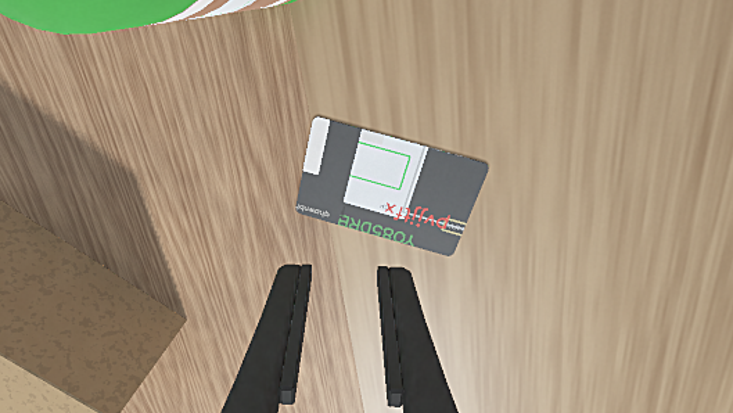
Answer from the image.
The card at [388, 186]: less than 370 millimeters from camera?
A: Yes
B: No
A
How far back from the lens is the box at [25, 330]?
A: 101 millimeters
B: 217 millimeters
B
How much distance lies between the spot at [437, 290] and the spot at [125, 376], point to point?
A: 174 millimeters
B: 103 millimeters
A
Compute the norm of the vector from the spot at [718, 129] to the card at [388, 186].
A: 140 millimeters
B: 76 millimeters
A
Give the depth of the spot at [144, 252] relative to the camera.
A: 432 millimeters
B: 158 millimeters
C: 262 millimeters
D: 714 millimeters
C
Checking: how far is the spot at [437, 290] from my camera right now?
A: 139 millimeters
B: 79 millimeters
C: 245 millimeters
C
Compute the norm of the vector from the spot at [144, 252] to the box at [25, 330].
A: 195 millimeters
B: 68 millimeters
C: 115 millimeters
B
